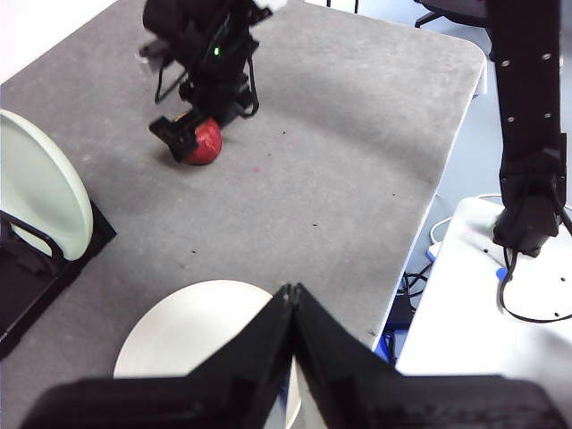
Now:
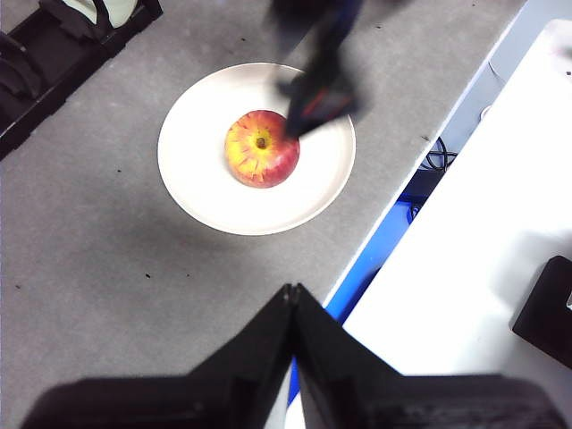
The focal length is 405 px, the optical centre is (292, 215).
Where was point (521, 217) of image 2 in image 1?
hidden
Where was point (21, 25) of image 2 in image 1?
out of view
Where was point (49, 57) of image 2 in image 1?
[5, 295]
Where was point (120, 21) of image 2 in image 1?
[76, 255]
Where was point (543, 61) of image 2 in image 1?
[461, 242]
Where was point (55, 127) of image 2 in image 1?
[11, 370]
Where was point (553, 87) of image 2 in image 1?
[474, 266]
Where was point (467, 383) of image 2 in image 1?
on the gripper
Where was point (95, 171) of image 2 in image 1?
hidden
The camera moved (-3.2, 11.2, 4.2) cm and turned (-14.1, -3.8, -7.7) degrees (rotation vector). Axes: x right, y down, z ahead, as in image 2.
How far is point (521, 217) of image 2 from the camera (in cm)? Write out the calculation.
Same point in image 1: hidden, so can't triangulate
Depth by eye ≈ 38.8 cm
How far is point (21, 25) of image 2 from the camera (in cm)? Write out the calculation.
Same point in image 1: out of view, so can't triangulate
Depth by eye ≈ 48.5 cm
